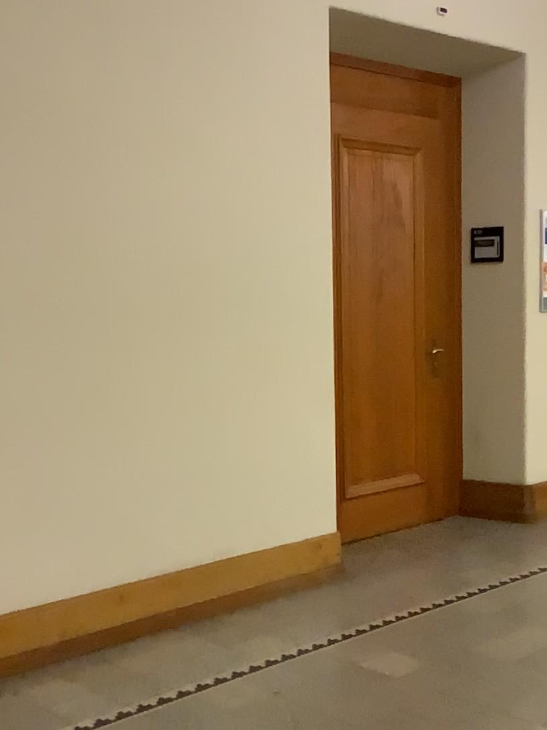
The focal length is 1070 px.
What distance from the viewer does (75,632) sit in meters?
4.17

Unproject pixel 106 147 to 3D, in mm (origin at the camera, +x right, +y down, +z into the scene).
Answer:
(-654, -852, 4228)

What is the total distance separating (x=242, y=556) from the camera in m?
4.80

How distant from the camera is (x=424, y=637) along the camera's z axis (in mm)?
4145

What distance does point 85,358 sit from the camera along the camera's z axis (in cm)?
420

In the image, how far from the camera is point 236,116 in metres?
4.70

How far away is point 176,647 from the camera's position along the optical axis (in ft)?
13.6

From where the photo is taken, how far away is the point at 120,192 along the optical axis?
14.1 ft

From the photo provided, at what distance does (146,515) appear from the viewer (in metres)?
4.44

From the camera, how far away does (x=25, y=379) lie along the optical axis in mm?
4022
